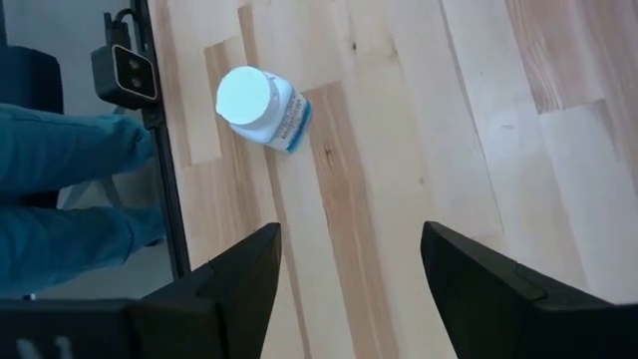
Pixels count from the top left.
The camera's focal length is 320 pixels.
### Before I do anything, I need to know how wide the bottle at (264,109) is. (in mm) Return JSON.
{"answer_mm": 47}

